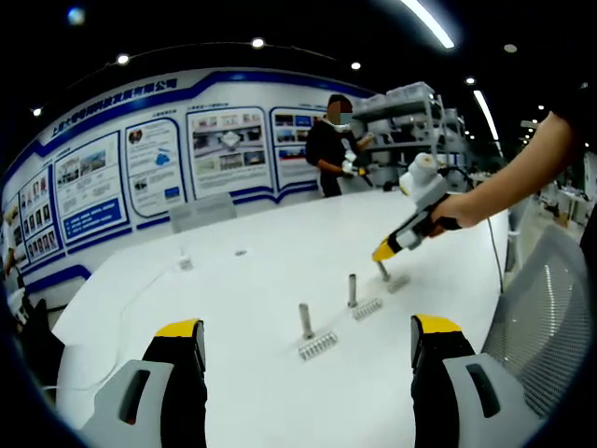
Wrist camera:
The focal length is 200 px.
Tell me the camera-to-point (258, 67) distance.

6.2 feet.

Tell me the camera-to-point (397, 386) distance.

0.5 feet.

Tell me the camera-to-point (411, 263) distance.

1.3 feet.

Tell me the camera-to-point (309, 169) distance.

8.5 feet.

